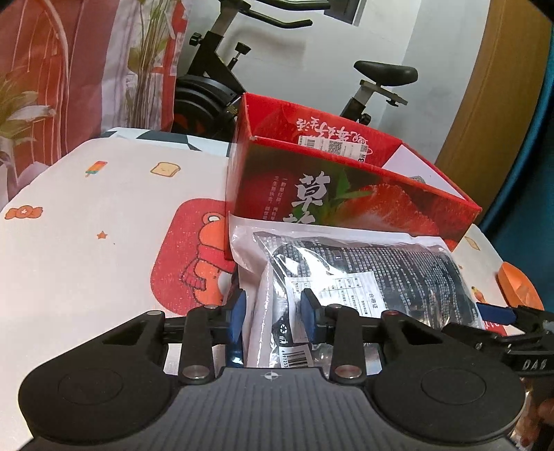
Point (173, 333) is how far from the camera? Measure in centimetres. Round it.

9 centimetres.

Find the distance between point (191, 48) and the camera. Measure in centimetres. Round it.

78 centimetres.

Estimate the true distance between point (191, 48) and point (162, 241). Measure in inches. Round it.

36 inches.

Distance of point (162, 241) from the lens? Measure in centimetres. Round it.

26 centimetres.

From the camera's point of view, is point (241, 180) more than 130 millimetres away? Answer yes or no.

Yes.

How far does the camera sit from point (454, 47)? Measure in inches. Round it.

23 inches.

